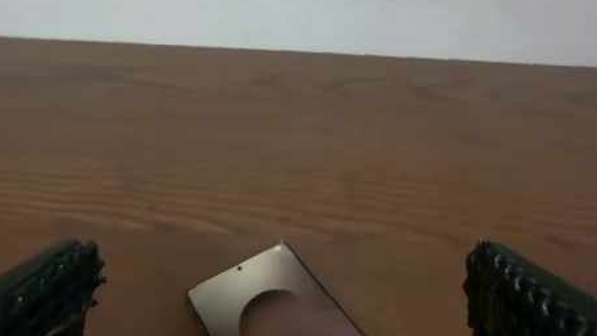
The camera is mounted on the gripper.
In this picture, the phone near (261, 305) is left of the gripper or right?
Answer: left
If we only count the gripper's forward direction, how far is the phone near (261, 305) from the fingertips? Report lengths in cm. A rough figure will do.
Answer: 11
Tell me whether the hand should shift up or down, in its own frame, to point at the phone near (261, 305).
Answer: down
